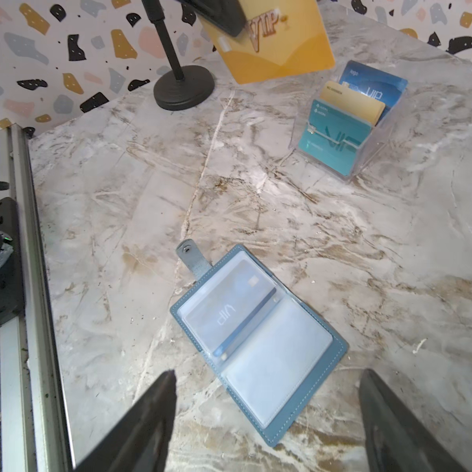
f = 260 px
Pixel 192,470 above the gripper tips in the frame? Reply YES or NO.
NO

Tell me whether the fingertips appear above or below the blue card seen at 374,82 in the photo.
Below

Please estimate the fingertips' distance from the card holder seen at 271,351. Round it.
16 cm

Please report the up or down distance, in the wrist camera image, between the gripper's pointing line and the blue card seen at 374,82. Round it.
Up: 10 cm

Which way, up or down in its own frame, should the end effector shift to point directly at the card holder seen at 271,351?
Down

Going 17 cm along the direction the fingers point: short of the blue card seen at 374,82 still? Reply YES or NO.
YES

